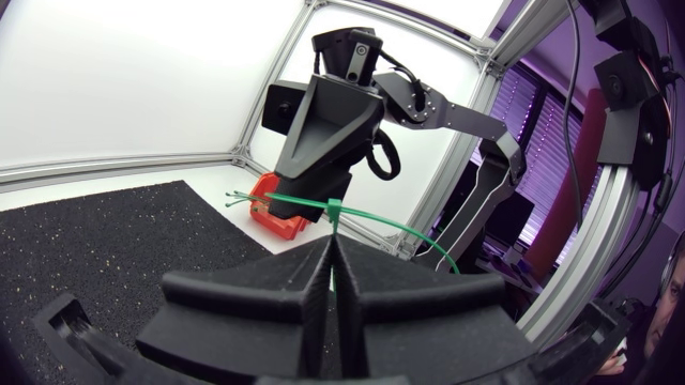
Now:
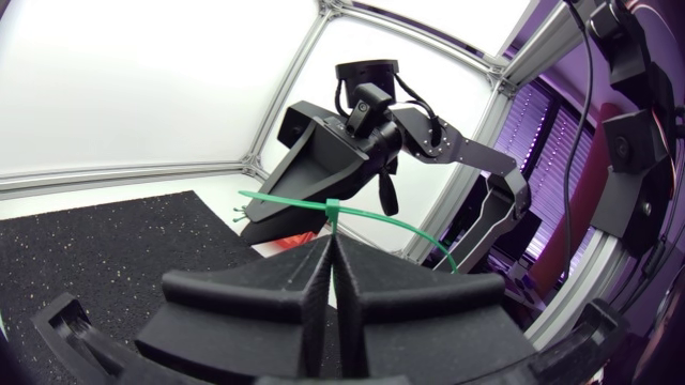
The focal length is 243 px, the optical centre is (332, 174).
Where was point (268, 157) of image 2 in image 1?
[257, 147]
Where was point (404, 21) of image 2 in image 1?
[390, 8]
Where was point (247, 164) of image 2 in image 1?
[237, 154]
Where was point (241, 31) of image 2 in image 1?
[229, 19]
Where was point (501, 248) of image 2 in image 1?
[495, 235]
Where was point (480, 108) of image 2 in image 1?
[468, 90]
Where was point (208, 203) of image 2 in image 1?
[199, 192]
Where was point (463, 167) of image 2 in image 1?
[453, 149]
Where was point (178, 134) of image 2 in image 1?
[167, 123]
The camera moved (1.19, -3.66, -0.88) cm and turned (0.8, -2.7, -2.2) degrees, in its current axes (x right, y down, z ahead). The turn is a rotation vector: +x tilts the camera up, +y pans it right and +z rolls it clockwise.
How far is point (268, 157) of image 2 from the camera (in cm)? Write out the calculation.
Match in image 1: (257, 147)
Lens distortion: small
Without the rotation = (257, 147) rotated by (-0.8, 2.7, 2.2) degrees = (270, 148)
Disparity in y = 148 - 157 = -9 px, too small to triangulate
Estimated depth ≈ 97.3 cm
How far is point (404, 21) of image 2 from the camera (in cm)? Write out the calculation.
Match in image 1: (390, 8)
Lens distortion: too large to triangulate
Estimated depth ≈ 74.5 cm
